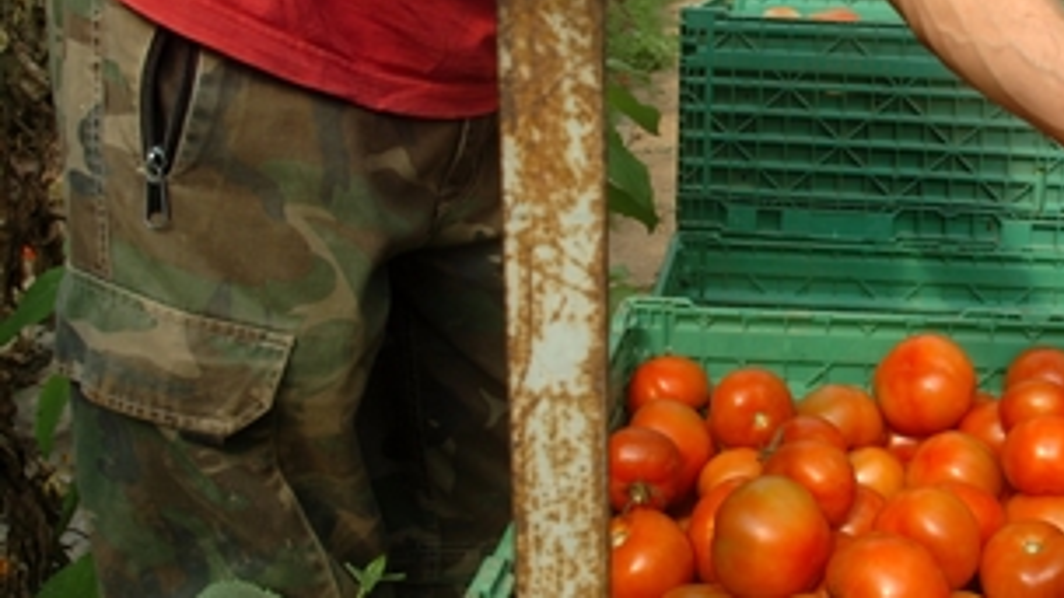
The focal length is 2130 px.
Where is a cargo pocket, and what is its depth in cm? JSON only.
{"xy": [166, 358], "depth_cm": 142.3}
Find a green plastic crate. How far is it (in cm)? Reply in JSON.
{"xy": [901, 120], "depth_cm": 198.7}
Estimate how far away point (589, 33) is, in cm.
96.9
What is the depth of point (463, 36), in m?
1.476
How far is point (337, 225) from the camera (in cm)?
145.6
